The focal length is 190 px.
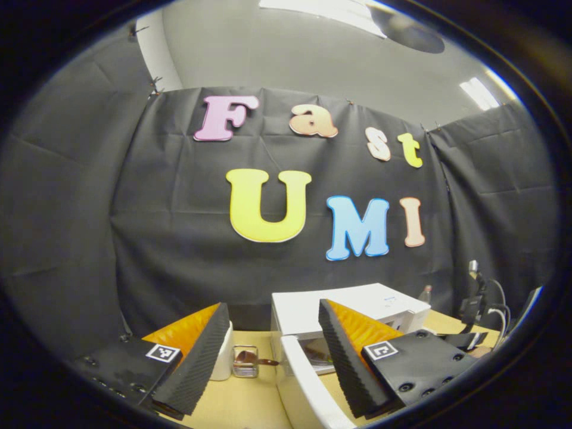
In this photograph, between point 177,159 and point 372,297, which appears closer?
point 372,297

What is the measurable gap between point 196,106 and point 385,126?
1.186 m

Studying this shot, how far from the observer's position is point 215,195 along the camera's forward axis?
2.289 feet

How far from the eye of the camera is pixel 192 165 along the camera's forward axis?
2.285 feet

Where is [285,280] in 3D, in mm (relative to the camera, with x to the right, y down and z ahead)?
(2, 294, 710)

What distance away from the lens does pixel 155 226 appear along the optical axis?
59.5cm

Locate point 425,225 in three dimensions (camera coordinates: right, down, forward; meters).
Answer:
(0.852, 0.070, 0.927)

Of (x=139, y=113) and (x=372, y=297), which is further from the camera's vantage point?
(x=139, y=113)

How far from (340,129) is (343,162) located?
0.254 meters

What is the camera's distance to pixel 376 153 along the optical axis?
37.44 inches

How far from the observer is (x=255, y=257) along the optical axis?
69.3 centimetres

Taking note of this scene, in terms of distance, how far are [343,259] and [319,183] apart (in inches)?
15.60

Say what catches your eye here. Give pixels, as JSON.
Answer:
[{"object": "door", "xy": [306, 381]}]

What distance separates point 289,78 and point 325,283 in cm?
241.1

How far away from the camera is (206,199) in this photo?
682 millimetres

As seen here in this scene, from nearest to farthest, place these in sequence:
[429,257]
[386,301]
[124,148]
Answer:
[386,301], [124,148], [429,257]

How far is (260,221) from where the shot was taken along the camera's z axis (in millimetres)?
719

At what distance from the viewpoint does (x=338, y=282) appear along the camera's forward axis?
2.508 feet
